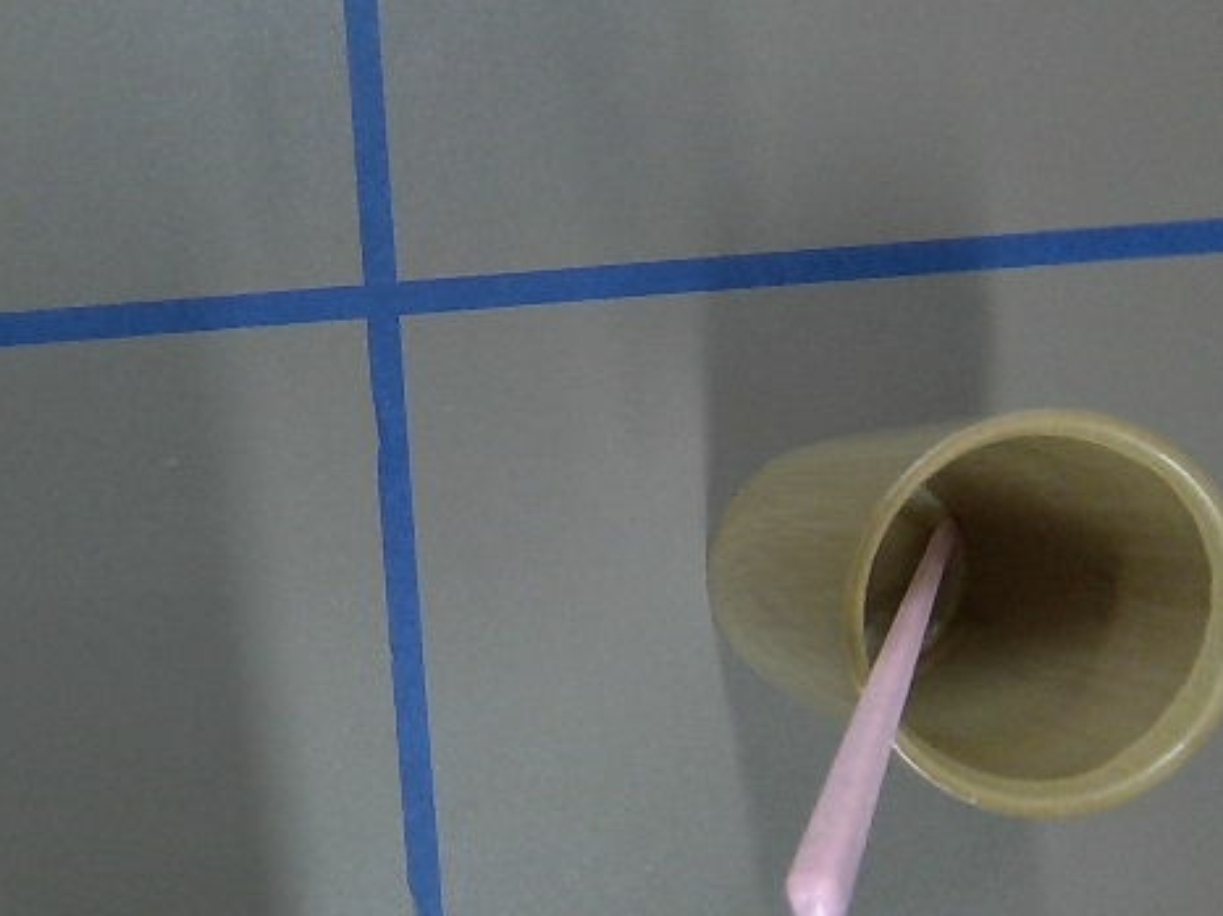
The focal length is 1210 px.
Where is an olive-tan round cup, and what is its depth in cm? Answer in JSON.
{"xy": [1093, 623], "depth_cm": 28.9}
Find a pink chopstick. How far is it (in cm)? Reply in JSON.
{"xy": [835, 838], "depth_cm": 17.7}
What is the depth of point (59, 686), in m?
0.374
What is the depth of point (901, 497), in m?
0.244
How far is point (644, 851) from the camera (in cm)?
37.6
